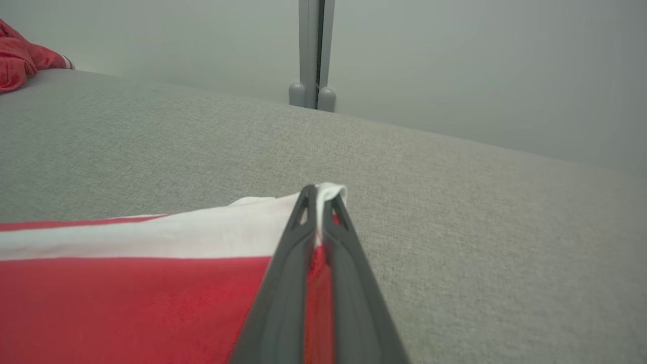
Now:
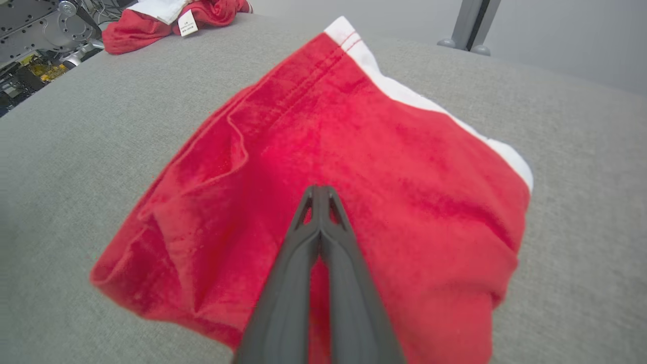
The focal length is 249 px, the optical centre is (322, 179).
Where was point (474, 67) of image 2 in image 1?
[264, 125]
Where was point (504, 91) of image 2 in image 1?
[282, 152]
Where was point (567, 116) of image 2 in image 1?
[337, 172]
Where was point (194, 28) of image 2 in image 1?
out of view
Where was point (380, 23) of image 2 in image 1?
[229, 67]
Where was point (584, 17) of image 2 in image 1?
[395, 59]
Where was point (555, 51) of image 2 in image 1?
[382, 89]
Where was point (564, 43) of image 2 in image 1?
[387, 82]
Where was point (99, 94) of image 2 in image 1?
out of view
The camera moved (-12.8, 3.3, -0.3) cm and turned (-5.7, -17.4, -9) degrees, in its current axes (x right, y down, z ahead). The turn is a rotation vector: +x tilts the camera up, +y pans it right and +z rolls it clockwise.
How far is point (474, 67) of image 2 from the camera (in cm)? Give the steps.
In image 1: (264, 125)
Lens distortion: small
With the camera's turn undone = (264, 125) rotated by (5.7, 17.4, 9) degrees = (351, 97)
Shift in x = 351 − 474 = -123 px
Pixels from centre = 351 − 322 = 29 px
Depth = (focal length × move right − pixels from centre × move ahead) / shift = (249 × (-12.8) − 29 × (-0.3)) / (-123) = (-3187.2 − (-8.7)) / (-123) = -3178.5 / (-123) = 25.8 cm
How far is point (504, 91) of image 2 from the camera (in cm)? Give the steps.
In image 1: (282, 152)
Lens distortion: small
With the camera's turn undone = (282, 152) rotated by (5.7, 17.4, 9) degrees = (365, 126)
Shift in x = 365 − 504 = -139 px
Pixels from centre = 365 − 322 = 43 px
Depth = (focal length × move right − pixels from centre × move ahead) / shift = (249 × (-12.8) − 43 × (-0.3)) / (-139) = (-3187.2 − (-12.9)) / (-139) = -3174.3 / (-139) = 22.8 cm
